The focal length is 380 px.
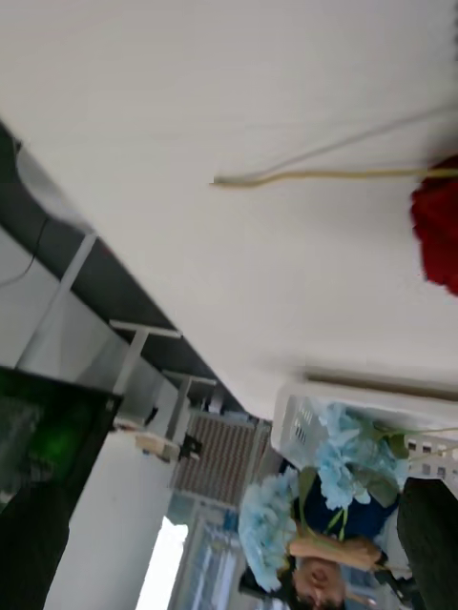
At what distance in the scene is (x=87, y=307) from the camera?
250.2 centimetres

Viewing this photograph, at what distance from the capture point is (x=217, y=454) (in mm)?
3616

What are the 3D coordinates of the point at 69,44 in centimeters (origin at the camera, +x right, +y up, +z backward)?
(-8.9, 15.1, -21.3)

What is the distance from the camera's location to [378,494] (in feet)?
1.989

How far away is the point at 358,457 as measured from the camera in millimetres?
619

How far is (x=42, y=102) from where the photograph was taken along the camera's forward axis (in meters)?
0.256

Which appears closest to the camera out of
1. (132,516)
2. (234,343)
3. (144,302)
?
(234,343)

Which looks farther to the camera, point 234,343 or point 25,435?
point 25,435

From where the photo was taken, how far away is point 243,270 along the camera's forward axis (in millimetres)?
382

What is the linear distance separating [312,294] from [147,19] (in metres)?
0.273

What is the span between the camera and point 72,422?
3.485 ft

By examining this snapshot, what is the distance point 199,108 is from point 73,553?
3400 millimetres

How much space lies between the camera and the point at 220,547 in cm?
358.0

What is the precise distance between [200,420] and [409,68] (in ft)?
12.648

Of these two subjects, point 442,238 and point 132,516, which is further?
point 132,516

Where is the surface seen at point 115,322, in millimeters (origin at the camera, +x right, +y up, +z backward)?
(-778, -118, -2700)

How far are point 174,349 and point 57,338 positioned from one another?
88.3 centimetres

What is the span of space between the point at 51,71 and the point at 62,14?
4.0 centimetres

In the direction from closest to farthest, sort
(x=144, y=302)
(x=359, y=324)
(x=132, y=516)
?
(x=359, y=324), (x=144, y=302), (x=132, y=516)

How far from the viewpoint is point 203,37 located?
19.1 centimetres

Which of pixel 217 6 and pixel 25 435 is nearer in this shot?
pixel 217 6

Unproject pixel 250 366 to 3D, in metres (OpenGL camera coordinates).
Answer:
(0.046, -0.105, -0.654)

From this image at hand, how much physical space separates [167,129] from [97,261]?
1850 mm
